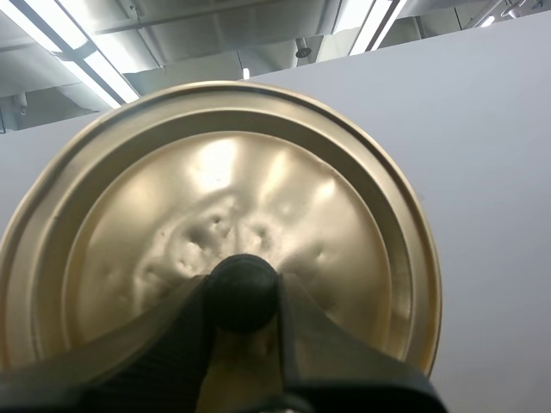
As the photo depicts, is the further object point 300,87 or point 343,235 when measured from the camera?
point 300,87

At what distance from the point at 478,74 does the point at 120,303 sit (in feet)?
1.52

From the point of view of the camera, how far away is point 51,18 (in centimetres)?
178.1

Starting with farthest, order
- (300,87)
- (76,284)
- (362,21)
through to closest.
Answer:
(362,21), (300,87), (76,284)

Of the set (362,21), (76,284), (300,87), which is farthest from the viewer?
(362,21)

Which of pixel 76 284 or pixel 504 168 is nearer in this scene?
pixel 76 284

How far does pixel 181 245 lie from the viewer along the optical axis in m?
0.15

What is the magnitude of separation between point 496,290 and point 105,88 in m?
2.73

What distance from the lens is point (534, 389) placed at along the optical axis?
414mm

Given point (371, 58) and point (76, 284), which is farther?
point (371, 58)

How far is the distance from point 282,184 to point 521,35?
45.1 centimetres

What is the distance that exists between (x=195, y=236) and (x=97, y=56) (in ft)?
8.44

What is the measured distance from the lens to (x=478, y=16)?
265.8cm

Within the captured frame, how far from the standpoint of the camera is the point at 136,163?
0.15m

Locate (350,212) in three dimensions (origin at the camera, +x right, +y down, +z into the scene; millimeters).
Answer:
(33, 3, 158)

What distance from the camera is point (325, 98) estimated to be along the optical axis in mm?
400

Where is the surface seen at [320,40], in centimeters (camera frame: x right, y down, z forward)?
(31.6, -133.3, 269.1)

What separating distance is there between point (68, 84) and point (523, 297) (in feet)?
10.19

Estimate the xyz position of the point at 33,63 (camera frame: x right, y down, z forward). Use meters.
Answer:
(-1.619, -0.929, 2.160)

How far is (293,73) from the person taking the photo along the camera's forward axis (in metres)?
0.40

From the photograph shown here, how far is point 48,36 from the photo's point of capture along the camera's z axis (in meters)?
1.84

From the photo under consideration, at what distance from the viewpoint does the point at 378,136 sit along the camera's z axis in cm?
40.3

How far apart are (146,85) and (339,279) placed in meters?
2.96
